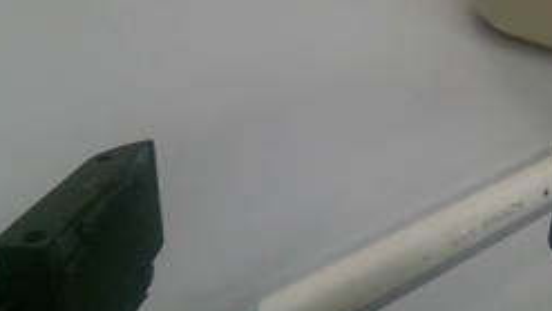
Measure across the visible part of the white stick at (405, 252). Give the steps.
True size ≈ 1.2 cm
Opposite edges: (395, 233), (418, 275)
Size in pixels = √((418 - 395)² + (275 - 233)²) = 48 px
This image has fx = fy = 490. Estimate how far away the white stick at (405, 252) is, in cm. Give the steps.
Distance = focal length × true size / size in pixels = 490 × 1.2 / 48 = 12.2 cm
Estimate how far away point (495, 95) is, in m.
0.186
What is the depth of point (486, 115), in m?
0.179
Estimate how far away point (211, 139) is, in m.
0.159
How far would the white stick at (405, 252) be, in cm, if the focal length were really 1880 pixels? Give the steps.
Distance = focal length × true size / size in pixels = 1880 × 1.2 / 48 = 47.0 cm
